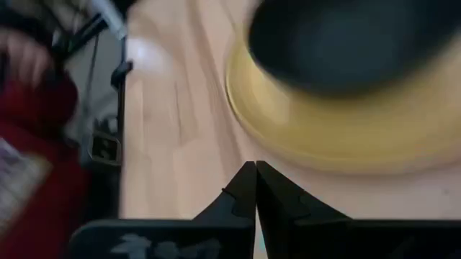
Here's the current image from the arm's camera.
fingertips—the plate seen at (302, 137) distance? Use centimeters. Reply in plain English.
=> 11.0 cm.
